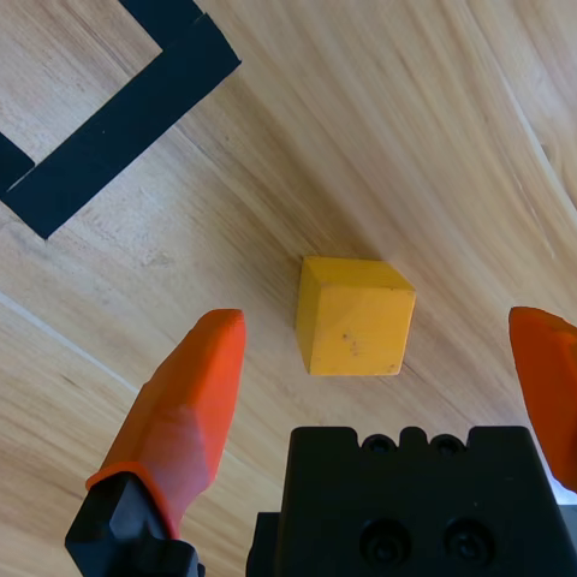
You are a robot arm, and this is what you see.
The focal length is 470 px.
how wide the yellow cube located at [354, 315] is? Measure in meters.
approx. 0.052 meters
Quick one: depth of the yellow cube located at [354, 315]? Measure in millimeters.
approx. 187 millimeters
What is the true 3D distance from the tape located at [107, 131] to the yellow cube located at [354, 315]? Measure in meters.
approx. 0.116 meters
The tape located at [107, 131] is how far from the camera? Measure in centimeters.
approx. 17.4 centimeters
